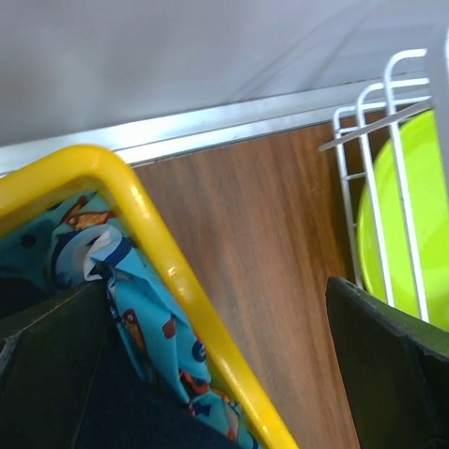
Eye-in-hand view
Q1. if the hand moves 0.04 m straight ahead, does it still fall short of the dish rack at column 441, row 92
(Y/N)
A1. Y.

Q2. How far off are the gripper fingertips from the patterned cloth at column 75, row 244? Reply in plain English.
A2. The separation between the fingertips and the patterned cloth at column 75, row 244 measures 0.063 m.

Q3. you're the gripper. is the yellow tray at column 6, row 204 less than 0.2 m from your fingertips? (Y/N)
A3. Y.

